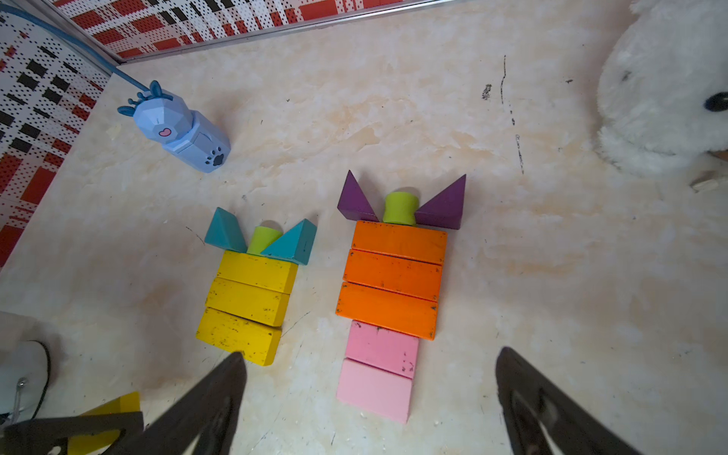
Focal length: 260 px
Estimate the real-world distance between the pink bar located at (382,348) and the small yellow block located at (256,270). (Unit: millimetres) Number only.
151

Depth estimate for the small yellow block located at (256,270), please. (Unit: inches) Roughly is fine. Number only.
11

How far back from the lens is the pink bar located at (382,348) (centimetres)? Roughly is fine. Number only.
21

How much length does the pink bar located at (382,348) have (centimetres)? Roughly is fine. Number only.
6

